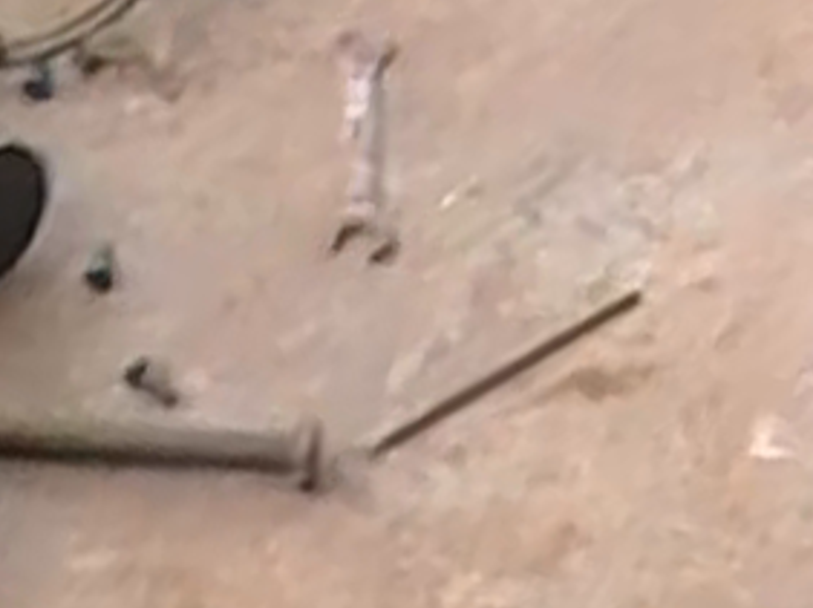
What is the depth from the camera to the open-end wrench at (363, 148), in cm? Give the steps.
Edges: (364, 35), (363, 258)
Physical size parallel to the image plane ≈ 12.3 cm
Apparent size = sqrt((364 - 363)^2 + (258 - 35)^2) = 223 px
Focal length ≈ 2080 px
Depth = focal length * physical size / apparent size = 2080 * 12.3 / 223 = 114.7 cm
